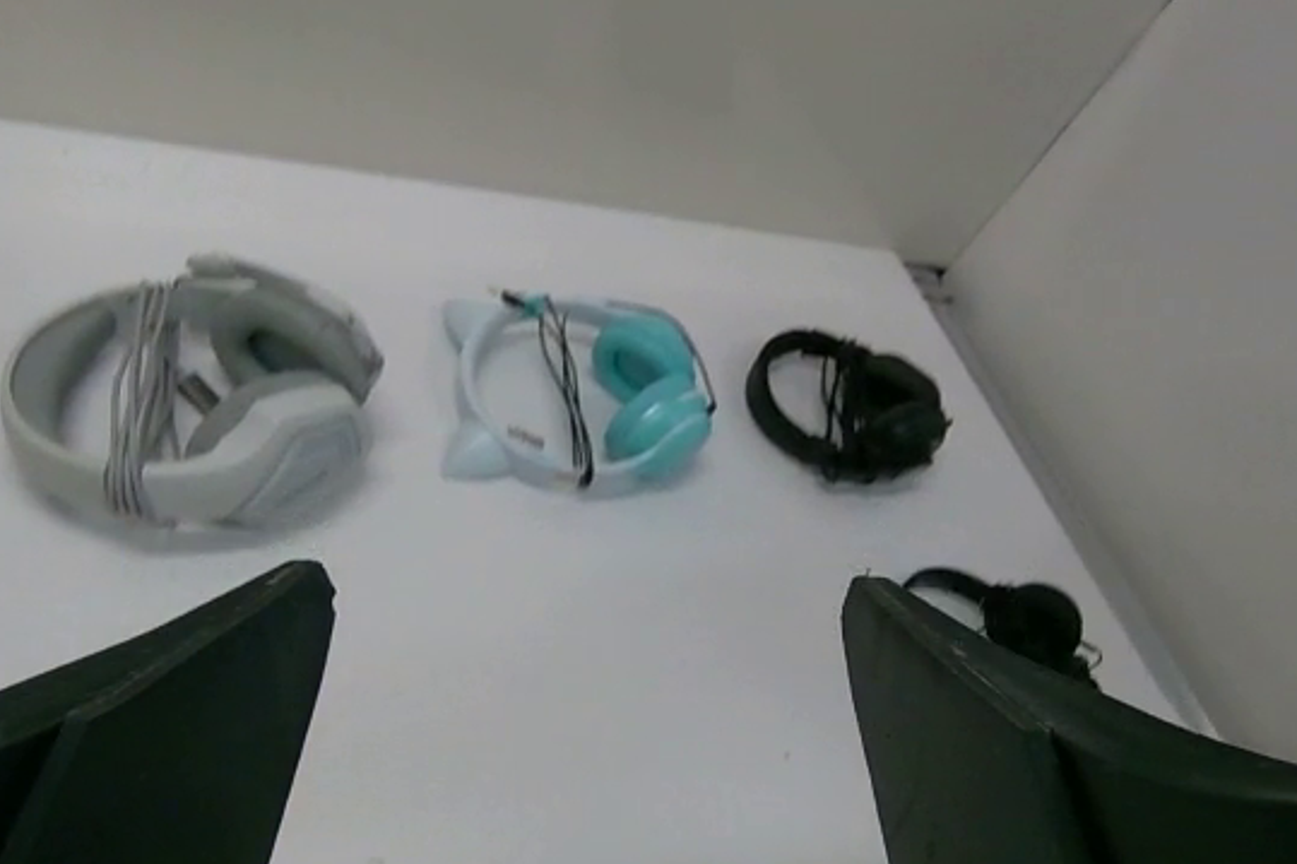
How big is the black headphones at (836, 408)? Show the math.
True size ≈ 17.9 cm
Edges: (749, 378), (938, 444)
Apparent size = √((938 - 749)² + (444 - 378)²) = 200 px
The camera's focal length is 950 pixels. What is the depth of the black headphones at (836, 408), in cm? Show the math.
Depth = focal length · true size / apparent size = 950 · 17.9 / 200 = 85.0 cm
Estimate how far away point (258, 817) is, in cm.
12.3
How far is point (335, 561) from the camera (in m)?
0.617
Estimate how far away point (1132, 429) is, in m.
0.977
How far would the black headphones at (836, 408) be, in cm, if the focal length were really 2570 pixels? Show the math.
Depth = focal length · true size / apparent size = 2570 · 17.9 / 200 = 230.0 cm
